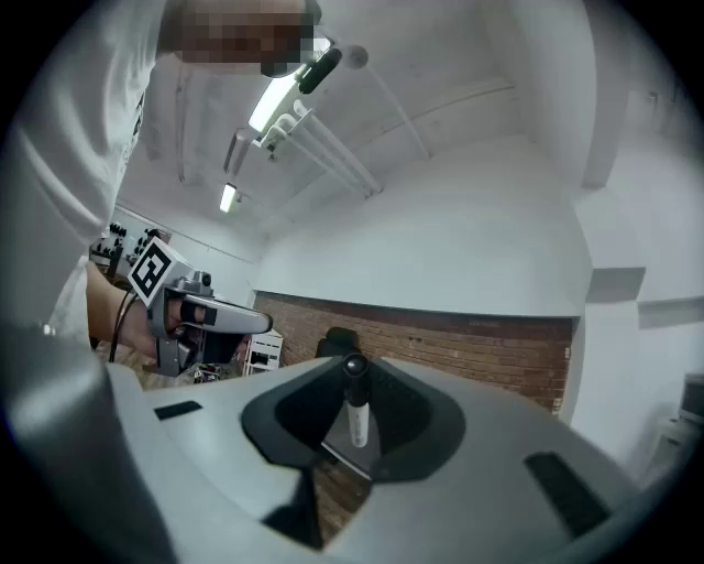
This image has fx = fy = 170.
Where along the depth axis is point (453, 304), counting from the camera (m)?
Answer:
1.007 meters.
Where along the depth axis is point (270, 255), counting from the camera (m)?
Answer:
4.100 meters.
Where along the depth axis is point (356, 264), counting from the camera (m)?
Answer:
1.758 meters.
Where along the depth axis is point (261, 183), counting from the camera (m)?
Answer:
2.206 meters.
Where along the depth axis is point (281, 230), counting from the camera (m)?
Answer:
4.176 meters.
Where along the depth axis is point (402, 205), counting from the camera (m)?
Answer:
1.604 meters.
